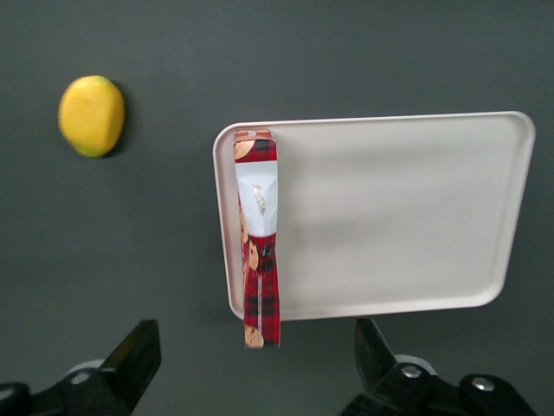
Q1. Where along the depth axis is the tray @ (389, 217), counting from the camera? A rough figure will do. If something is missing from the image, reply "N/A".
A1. 41 centimeters.

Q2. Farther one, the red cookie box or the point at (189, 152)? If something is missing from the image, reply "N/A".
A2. The point at (189, 152).

